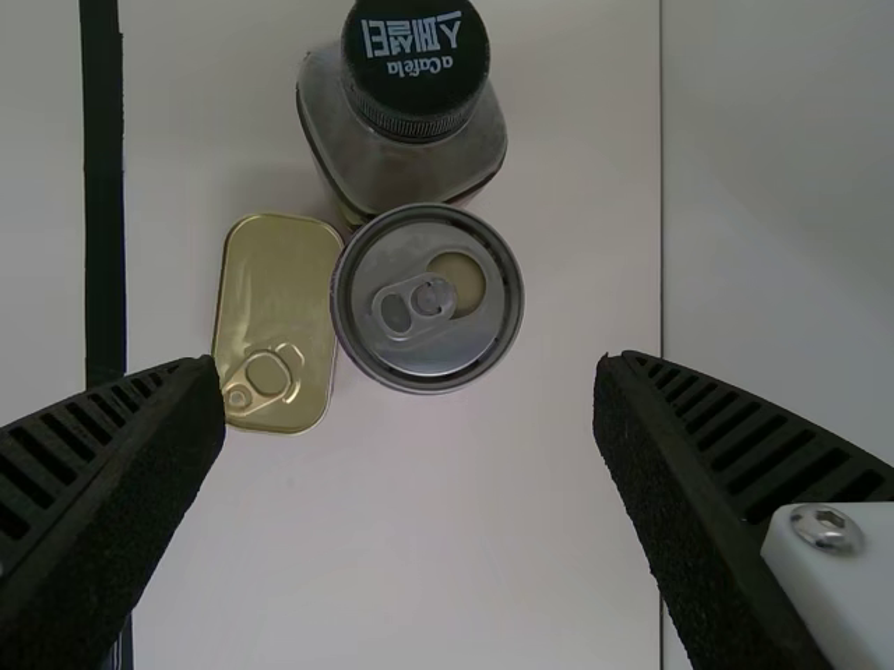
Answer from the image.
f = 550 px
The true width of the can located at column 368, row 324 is 5 cm.
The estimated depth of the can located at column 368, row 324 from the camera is 16 cm.
